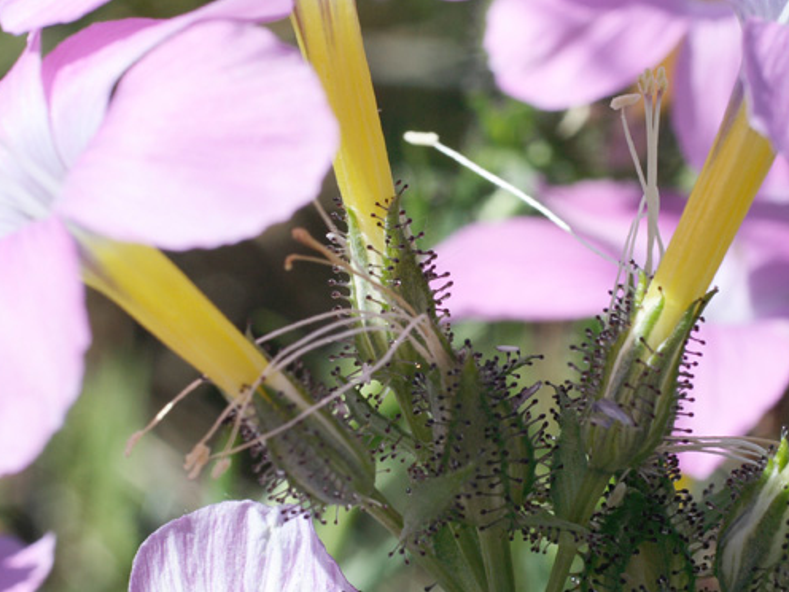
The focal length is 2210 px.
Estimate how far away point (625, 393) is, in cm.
10.6
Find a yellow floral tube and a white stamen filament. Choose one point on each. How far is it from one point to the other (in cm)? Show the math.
Yellow floral tube: pixel (347, 97), depth ≈ 11.0 cm
White stamen filament: pixel (501, 185), depth ≈ 11.4 cm
Difference across the image ≈ 0.9 cm
Depth difference = 11.4 − 11.0 = 0.4 cm
Straight-line distance = √(difference across the image² + depth difference²) = √(0.9² + 0.4²) = 1.0 cm
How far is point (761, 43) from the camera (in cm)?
10.0
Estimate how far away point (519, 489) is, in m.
0.10
